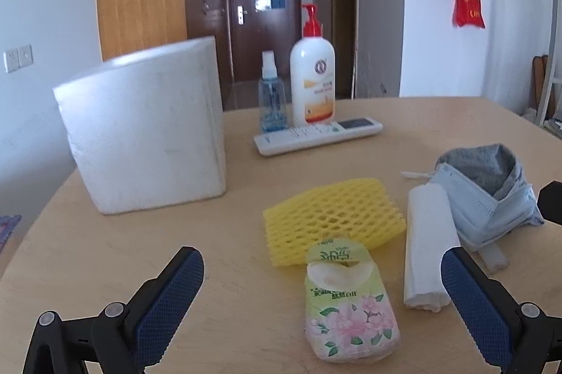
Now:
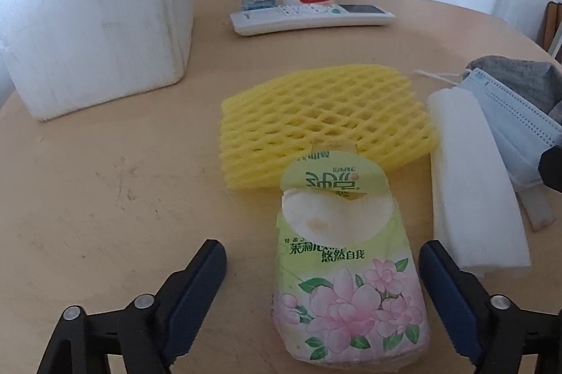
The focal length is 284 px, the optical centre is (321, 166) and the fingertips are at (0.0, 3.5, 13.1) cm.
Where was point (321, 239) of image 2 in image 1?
[331, 287]
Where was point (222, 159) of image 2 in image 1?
[269, 248]
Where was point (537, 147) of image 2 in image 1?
[482, 218]
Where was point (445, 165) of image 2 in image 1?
[414, 239]
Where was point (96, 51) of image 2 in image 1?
[160, 168]
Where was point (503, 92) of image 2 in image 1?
[461, 179]
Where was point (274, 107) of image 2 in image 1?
[298, 215]
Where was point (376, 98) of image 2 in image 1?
[362, 203]
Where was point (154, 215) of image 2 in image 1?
[221, 285]
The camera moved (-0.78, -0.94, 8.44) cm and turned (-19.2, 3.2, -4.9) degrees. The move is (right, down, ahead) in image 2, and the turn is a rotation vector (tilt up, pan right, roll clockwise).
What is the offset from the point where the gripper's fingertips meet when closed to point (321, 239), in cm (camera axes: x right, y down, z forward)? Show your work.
In image 1: (331, 287)
Lens distortion: too large to triangulate
Estimated depth ~ 10.3 cm
Right of the camera = (x - centre x) * depth / focal length = (321 - 321) * 10.3 / 284 = 0.0 cm
Down from the camera = (y - centre y) * depth / focal length = (239 - 166) * 10.3 / 284 = 2.6 cm
From the fingertips = (right, down, depth) - fingertips = (0.0, 2.6, 10.3) - (0.0, 3.5, 13.1) = (0.0, -0.9, -2.8) cm
Would closing now pinch that exact spot? maybe
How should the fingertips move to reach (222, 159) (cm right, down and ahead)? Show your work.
In image 1: (269, 248)
Lens distortion: small
With the camera's turn undone = (269, 248) rotated by (19.2, -3.2, 4.9) degrees = (252, 146)
Disparity in x = 252 - 222 = 30 px
Pixels from centre = 252 - 321 = -69 px
Depth = (focal length * move right - pixels from centre * move ahead) / disparity = (284 * (-0.78) - (-69) * 8.44) / 30 = (-221.52 - (-582.36)) / 30 = 360.84 / 30 = 12.0 cm
Right of the camera ~ -4.4 cm
Down from the camera ~ -0.3 cm
From the fingertips = (right, down, depth) - fingertips = (-4.4, -0.3, 12.0) - (0.0, 3.5, 13.1) = (-4.4, -3.8, -1.1) cm
Would closing now pinch that exact spot? no
